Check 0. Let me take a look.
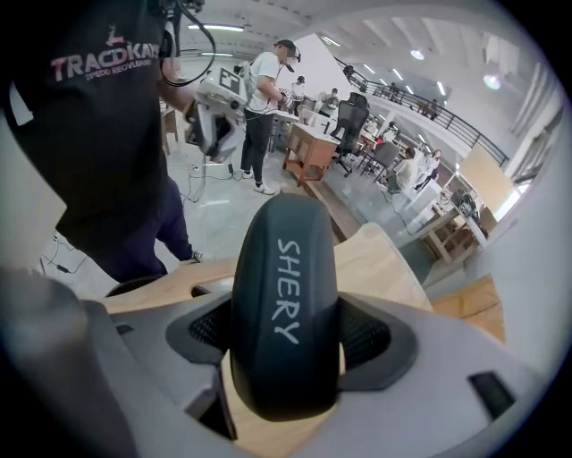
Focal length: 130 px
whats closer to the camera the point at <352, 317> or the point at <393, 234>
point at <352, 317>
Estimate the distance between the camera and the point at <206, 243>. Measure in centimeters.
110
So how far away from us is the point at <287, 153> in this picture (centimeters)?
200
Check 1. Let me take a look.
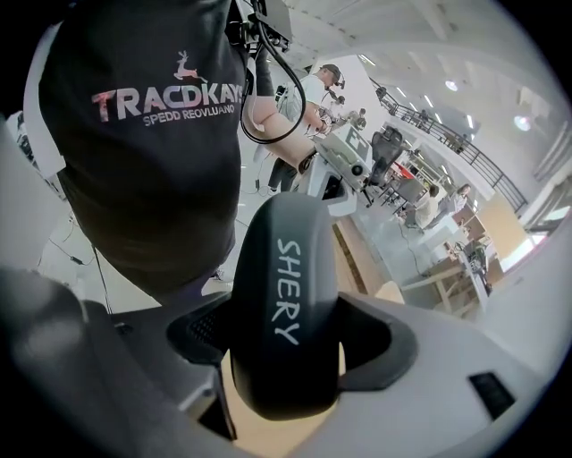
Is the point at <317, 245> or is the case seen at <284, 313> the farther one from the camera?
point at <317, 245>
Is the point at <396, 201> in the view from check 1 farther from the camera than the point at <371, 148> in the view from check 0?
Yes.
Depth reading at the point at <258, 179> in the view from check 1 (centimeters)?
200
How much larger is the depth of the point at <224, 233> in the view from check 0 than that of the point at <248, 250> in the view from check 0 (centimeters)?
111
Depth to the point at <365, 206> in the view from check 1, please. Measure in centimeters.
201
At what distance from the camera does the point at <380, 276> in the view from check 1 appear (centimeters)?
127
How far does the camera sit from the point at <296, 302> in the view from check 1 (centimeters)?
8
